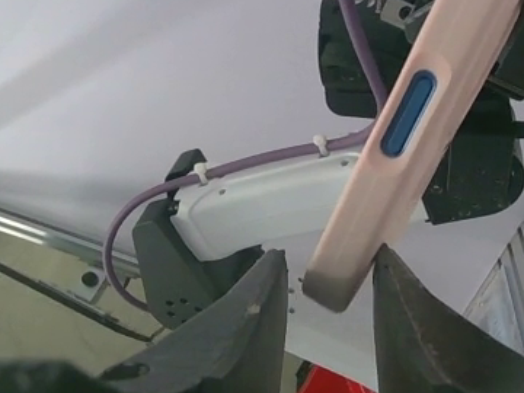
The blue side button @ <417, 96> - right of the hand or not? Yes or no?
yes
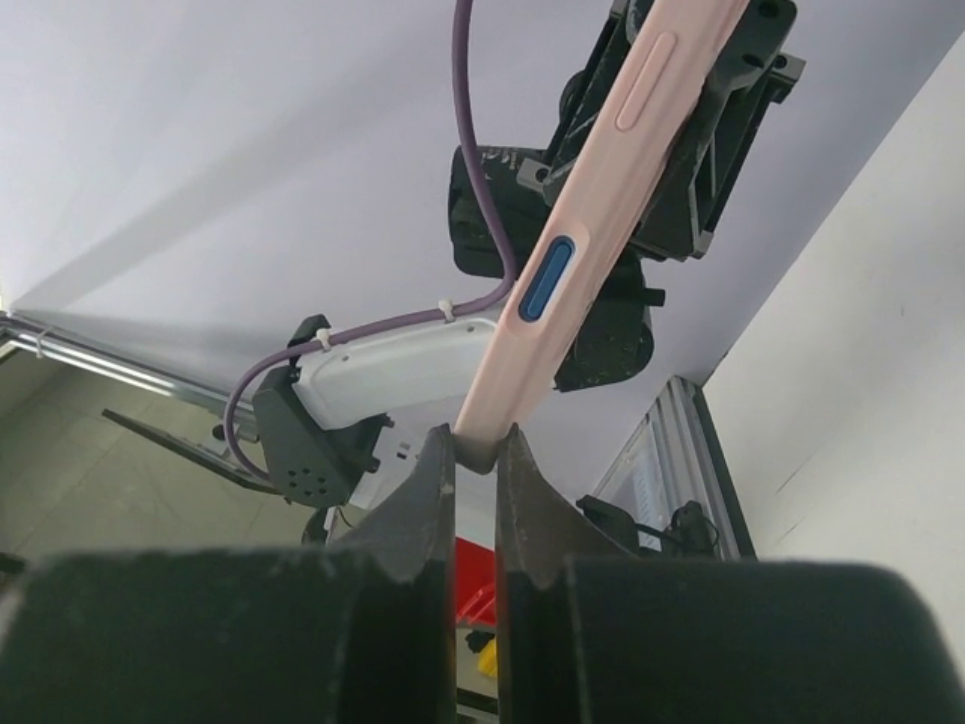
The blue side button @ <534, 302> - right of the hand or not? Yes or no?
yes
